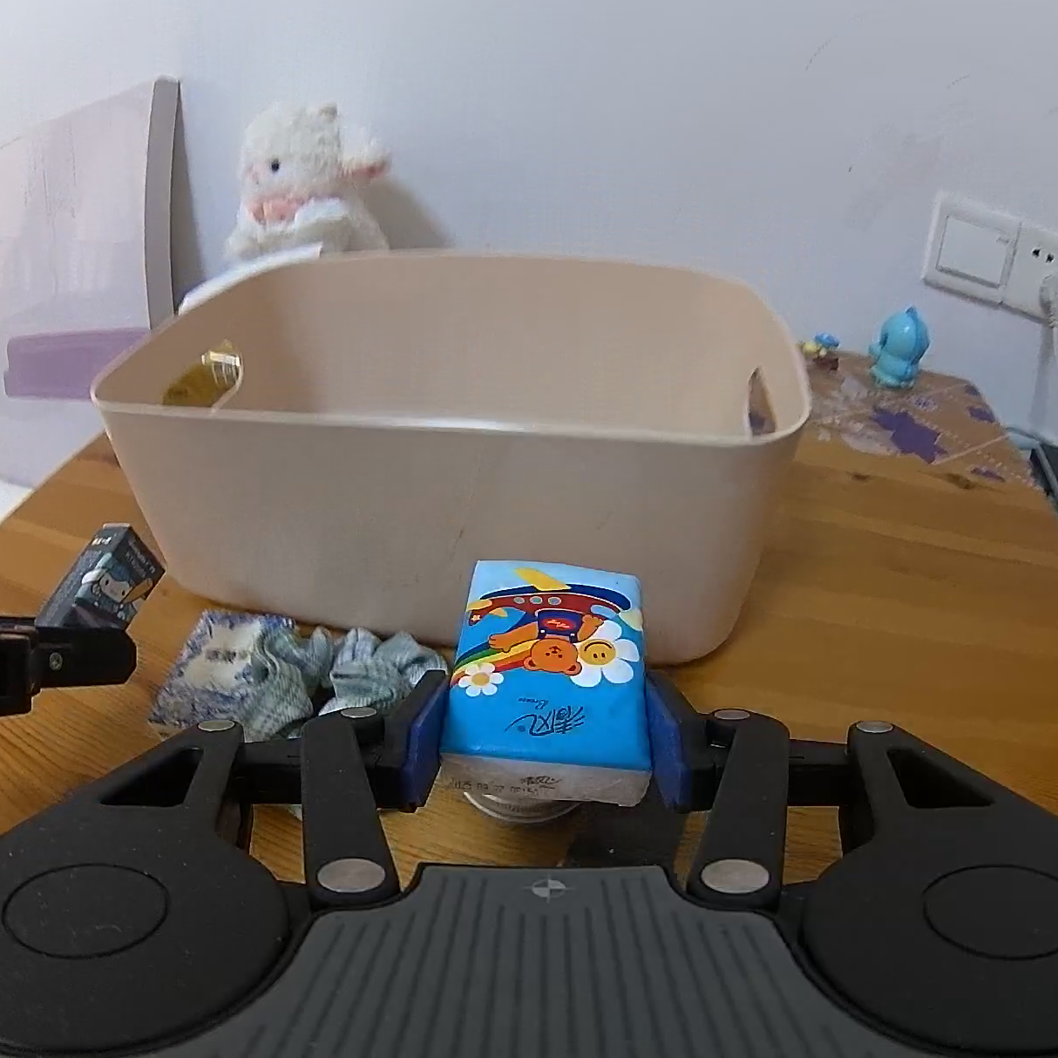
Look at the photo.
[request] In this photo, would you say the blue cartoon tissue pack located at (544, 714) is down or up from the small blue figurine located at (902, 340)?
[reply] down
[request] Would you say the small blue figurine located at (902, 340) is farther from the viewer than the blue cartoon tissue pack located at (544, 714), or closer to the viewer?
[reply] farther
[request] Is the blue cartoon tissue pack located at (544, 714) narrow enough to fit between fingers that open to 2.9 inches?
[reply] yes
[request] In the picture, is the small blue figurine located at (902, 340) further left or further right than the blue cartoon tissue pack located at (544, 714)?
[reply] right
